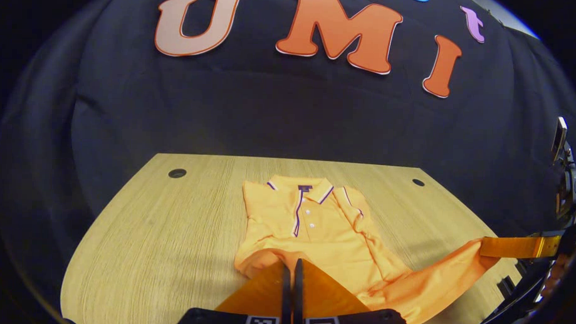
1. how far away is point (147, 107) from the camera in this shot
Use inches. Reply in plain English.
Its depth is about 21.2 inches.
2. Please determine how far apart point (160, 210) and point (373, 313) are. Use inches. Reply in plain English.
They're about 18.3 inches apart.
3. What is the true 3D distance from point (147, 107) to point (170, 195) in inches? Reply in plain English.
14.7 inches or so.
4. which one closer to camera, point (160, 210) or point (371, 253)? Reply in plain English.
Point (371, 253) sits closer.
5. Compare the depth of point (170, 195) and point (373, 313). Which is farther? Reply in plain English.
point (170, 195)
